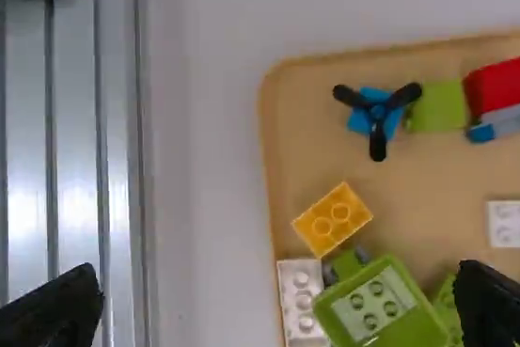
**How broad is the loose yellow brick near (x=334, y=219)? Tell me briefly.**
3.4 centimeters wide.

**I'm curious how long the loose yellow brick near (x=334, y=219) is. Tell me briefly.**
It measures roughly 5.1 centimeters.

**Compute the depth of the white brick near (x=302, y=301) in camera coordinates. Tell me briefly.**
It's 27.0 centimeters away.

